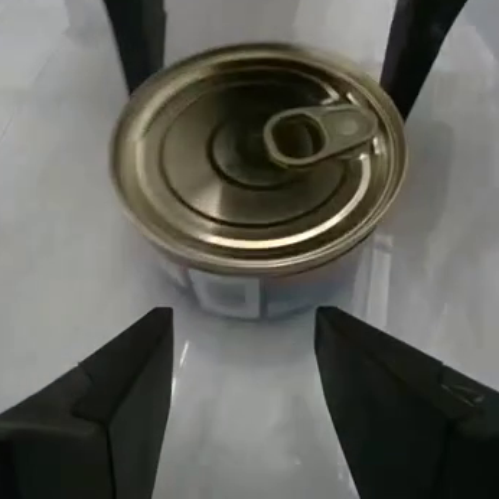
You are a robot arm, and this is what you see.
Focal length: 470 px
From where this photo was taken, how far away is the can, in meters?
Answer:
0.13 m
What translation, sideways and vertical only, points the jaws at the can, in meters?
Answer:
right: 0.01 m, up: 0.04 m
